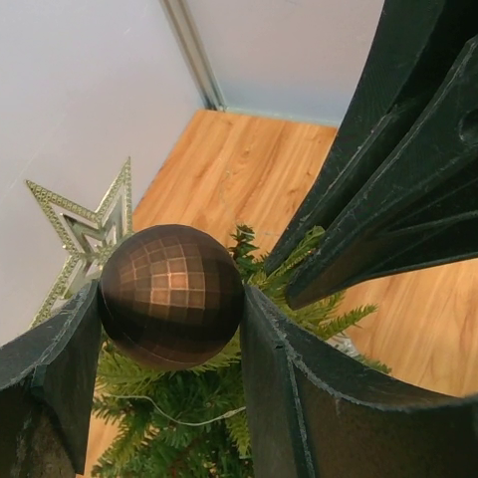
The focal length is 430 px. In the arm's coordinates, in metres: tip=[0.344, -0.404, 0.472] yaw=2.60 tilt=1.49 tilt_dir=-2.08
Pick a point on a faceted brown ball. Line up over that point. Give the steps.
Faceted brown ball: pixel (172, 289)
Where the gripper would land: (172, 293)
Offset right in the picture ≈ 0.008 m
Offset up in the picture ≈ -0.010 m
Picture right, in the arm's axes = (cos(yaw), sin(yaw)) = (cos(2.60), sin(2.60)) = (-0.857, 0.516)
Picture up, in the arm's axes = (-sin(yaw), cos(yaw)) = (-0.516, -0.857)
Move = offset right × picture right + offset up × picture up = 0.008 × (-0.857, 0.516) + (-0.010) × (-0.516, -0.857) = (-0.002, 0.013) m
Target = tip + move = (0.344, -0.404) + (-0.002, 0.013) = (0.342, -0.391) m
Length of the move = √((-0.002)² + 0.013²) = 0.013 m
Lined up to begin with (within 0.02 m)? 0.013 < 0.02, so yes
